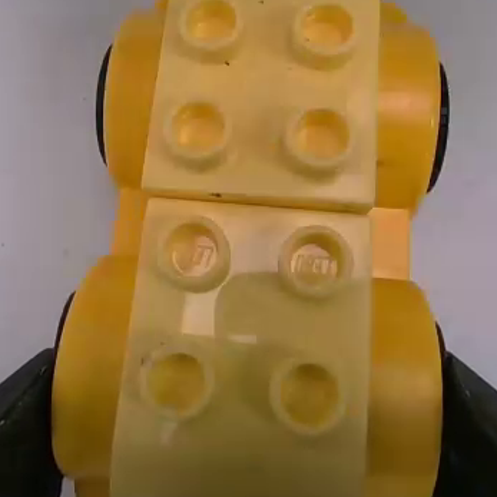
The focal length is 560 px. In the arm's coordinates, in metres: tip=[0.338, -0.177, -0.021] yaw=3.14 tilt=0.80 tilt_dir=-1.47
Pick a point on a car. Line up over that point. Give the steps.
Car: at (259, 161)
Where the gripper would land: (238, 383)
Offset right in the picture: about 0.007 m
Offset up in the picture: about 0.028 m
Picture right, in the arm's axes = (cos(yaw), sin(yaw)) = (cos(3.14), sin(3.14)) = (-1.000, 0.002)
Picture up, in the arm's axes = (-sin(yaw), cos(yaw)) = (-0.002, -1.000)
Move = offset right * picture right + offset up * picture up = 0.007 * (-1.000, 0.002) + 0.028 * (-0.002, -1.000) = (-0.007, -0.028) m
New position = tip + move = (0.338, -0.177) + (-0.007, -0.028) = (0.331, -0.205) m
Distance to move = sqrt((-0.007)^2 + (-0.028)^2) = 0.029 m
Lined up before the move (within 0.02 m)? 0.029 >= 0.02, so no
